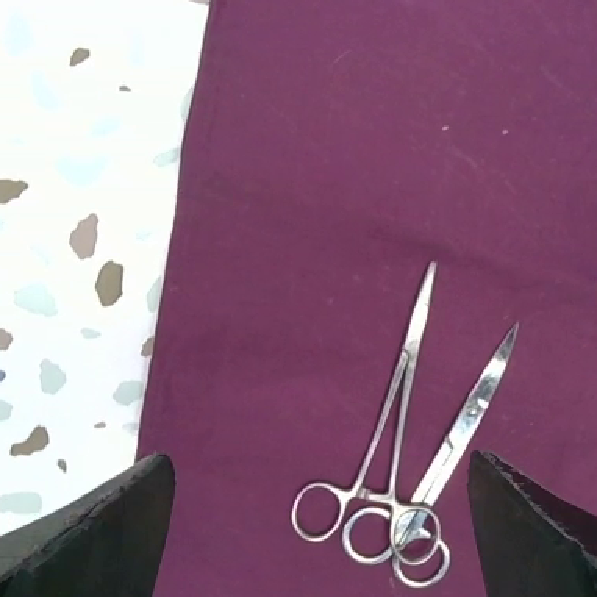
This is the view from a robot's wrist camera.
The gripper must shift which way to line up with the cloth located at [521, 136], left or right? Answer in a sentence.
Measured against the claw, the cloth lies right.
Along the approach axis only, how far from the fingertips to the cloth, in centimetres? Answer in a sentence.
Counting only the direction the gripper points, the cloth is ahead of the jaw tips by 18.7 cm.
